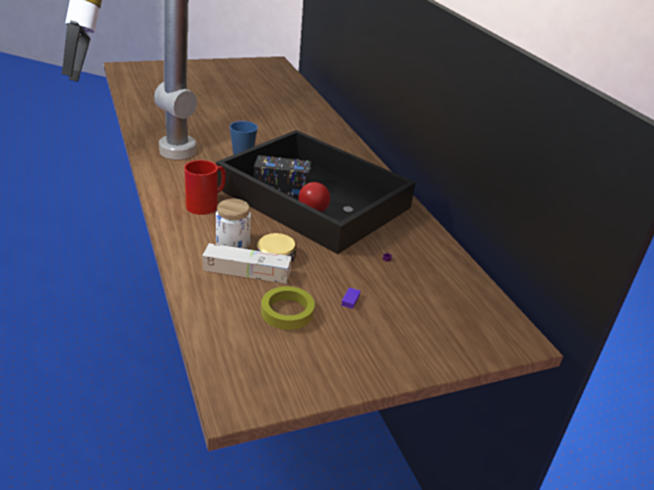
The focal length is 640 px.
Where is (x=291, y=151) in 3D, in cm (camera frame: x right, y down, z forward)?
(-10.0, -26.3, 179.6)

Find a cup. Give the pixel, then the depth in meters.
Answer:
(242, 135), 1.714 meters

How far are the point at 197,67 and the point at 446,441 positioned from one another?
5.085 feet

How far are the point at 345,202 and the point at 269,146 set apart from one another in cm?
26.7

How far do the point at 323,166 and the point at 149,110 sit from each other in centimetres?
62.6

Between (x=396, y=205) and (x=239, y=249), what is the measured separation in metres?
0.427

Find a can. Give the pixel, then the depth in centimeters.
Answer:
(277,245), 138.6 centimeters

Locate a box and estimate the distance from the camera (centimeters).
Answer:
[246,263], 132.0 centimeters

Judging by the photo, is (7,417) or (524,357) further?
(7,417)

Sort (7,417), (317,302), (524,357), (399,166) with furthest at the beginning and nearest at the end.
1. (7,417)
2. (399,166)
3. (317,302)
4. (524,357)

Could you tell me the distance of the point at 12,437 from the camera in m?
2.072

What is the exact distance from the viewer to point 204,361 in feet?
3.711

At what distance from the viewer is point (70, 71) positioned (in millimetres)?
1403

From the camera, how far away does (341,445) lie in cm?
215.9

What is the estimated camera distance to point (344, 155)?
5.571ft

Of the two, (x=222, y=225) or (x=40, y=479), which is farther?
(x=40, y=479)

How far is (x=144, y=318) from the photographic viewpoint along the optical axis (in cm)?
259.3

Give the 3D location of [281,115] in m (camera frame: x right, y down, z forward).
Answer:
(-0.145, -0.416, 2.056)

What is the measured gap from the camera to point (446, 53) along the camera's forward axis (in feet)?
5.199

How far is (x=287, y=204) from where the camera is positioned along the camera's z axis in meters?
1.482
